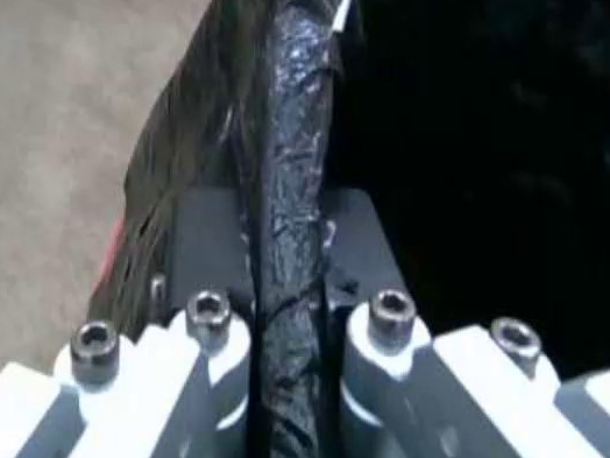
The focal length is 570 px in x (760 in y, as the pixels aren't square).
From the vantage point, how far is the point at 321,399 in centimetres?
9.2

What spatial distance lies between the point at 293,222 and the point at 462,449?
3.7 cm

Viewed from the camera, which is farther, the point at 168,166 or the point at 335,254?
the point at 168,166

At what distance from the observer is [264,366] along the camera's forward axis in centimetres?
9.2

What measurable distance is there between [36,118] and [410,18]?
0.686m

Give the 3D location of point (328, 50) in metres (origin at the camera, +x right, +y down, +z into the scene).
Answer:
(0.004, -0.026, 0.111)

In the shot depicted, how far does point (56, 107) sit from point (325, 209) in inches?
30.28

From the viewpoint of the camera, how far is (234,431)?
0.088m

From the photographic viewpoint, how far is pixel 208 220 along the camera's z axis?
0.108 m

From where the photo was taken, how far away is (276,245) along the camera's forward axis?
3.81 inches

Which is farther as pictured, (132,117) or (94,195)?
(132,117)

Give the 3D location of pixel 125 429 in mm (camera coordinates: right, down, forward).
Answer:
(-22, 19, 69)

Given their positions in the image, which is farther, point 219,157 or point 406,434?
point 219,157

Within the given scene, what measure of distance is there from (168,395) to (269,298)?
25 mm

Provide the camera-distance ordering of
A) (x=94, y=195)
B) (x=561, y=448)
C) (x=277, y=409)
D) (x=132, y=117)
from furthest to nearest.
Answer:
(x=132, y=117)
(x=94, y=195)
(x=277, y=409)
(x=561, y=448)

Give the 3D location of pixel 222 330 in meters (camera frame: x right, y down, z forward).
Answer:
(-0.013, 0.012, 0.087)

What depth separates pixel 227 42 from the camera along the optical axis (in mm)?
130

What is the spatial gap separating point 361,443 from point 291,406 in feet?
0.038

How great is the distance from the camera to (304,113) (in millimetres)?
105

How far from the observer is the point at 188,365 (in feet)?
0.258

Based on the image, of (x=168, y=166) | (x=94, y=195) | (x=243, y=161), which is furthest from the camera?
(x=94, y=195)

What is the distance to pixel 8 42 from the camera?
0.811 m

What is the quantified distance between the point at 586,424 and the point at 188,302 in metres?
0.056
